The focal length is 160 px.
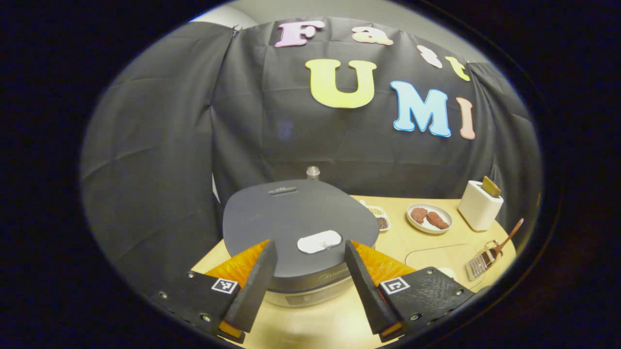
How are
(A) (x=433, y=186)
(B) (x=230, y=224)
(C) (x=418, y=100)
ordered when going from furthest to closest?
1. (A) (x=433, y=186)
2. (C) (x=418, y=100)
3. (B) (x=230, y=224)

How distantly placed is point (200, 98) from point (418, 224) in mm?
1155

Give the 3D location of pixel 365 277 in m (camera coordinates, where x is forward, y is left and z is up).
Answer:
(0.076, -0.036, -0.076)

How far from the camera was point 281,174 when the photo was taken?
2.528ft

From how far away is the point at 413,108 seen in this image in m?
0.572

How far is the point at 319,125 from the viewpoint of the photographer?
26.14 inches

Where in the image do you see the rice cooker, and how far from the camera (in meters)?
(296, 218), 0.186 meters

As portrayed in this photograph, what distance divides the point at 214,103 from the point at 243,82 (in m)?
0.212

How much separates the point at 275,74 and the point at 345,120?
17.08 inches

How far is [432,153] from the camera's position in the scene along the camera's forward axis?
0.623 m

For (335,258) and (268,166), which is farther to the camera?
(268,166)

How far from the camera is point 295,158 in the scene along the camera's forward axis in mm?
732

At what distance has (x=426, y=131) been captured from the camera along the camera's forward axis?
593 mm

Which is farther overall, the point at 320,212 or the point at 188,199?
the point at 188,199

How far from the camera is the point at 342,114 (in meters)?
0.637

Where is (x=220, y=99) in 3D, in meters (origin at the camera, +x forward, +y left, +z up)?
(0.644, 0.486, 0.470)

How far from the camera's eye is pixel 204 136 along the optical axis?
0.657 m

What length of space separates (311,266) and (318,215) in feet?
0.267

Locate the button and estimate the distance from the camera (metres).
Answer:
(318,241), 0.149 metres
